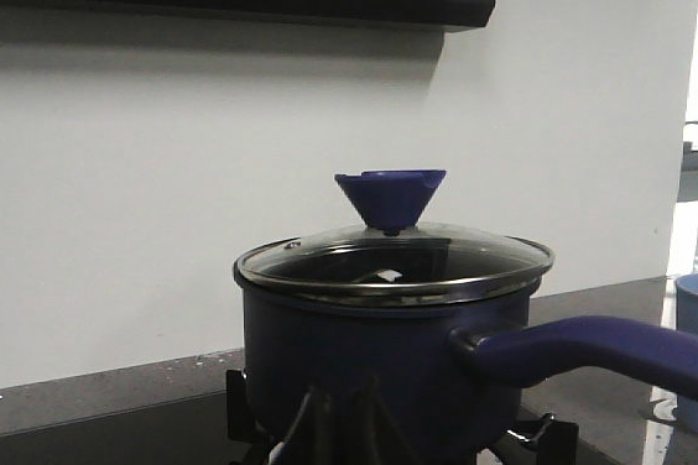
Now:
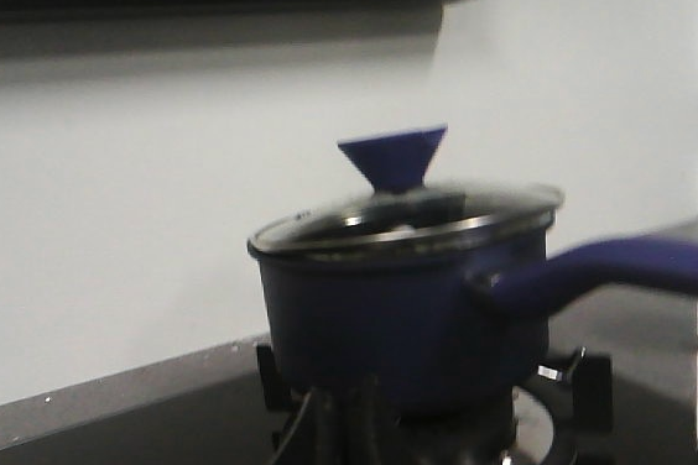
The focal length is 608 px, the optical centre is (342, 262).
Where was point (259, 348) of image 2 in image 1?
[229, 372]
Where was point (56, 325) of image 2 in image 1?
[17, 321]
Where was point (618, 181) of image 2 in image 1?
[594, 237]
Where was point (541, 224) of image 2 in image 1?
[529, 285]
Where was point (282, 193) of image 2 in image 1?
[267, 212]
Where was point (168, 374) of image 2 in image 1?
[129, 383]
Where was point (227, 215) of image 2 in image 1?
[208, 228]
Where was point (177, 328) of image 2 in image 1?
[143, 336]
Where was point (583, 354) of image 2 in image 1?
[552, 421]
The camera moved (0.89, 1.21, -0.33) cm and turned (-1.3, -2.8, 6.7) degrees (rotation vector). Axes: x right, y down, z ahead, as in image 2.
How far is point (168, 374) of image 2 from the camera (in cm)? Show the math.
Match in image 1: (129, 383)
Lens distortion: small
Corrected for the turn = (129, 383) rotated by (1.3, 2.8, -6.7) degrees = (177, 389)
Disparity in y = 389 - 374 = 15 px
Pixels from centre = 389 - 262 = 127 px
Depth = (focal length * move down - pixels from centre * move ahead) / disparity = (608 * 1.21 - 127 * (-0.33)) / 15 = (735.68 - (-41.91)) / 15 = 777.59 / 15 = 51.8 cm
